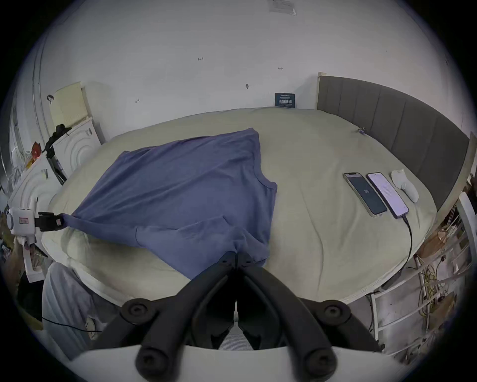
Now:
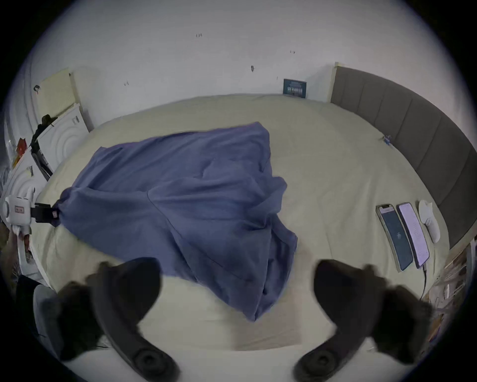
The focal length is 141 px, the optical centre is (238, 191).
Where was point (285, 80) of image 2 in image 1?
[276, 94]
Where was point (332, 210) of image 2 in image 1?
[300, 171]
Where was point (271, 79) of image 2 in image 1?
[264, 94]
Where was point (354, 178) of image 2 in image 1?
[320, 156]
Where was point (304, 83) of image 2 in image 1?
[293, 95]
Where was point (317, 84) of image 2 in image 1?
[304, 95]
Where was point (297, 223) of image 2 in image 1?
[276, 177]
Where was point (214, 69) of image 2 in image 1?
[215, 88]
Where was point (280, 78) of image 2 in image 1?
[271, 93]
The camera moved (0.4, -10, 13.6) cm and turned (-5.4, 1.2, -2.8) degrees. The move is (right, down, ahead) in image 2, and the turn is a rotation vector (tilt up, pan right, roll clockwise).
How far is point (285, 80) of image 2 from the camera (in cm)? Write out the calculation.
Same point in image 1: (276, 94)
Lens distortion: too large to triangulate
Depth by eye ≈ 73.8 cm
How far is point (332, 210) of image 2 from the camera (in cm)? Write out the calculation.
Same point in image 1: (300, 171)
Lens distortion: too large to triangulate
Depth by eye ≈ 18.2 cm
